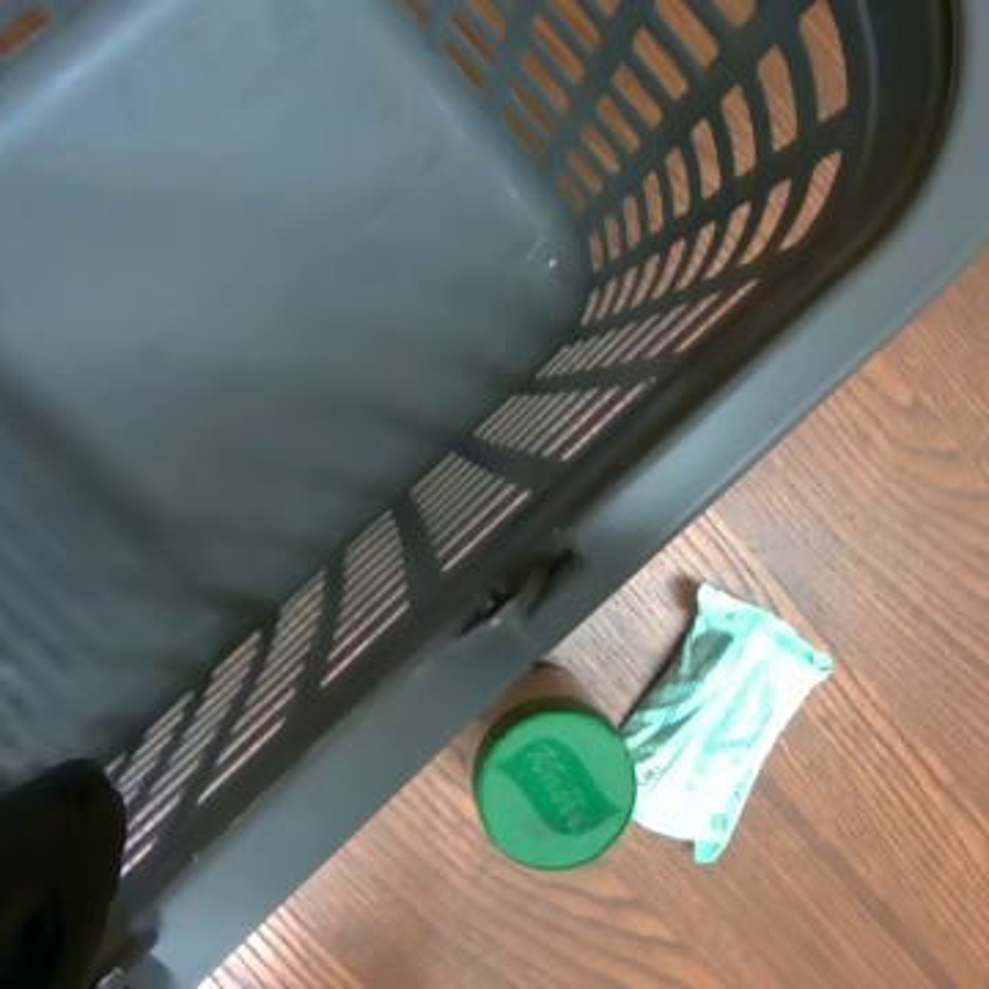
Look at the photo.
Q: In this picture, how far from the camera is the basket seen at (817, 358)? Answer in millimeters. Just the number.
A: 168
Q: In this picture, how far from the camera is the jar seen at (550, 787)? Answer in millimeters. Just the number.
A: 361
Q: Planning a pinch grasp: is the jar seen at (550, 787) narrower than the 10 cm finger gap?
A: Yes
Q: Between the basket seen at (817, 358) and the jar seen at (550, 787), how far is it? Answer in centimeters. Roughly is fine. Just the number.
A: 25
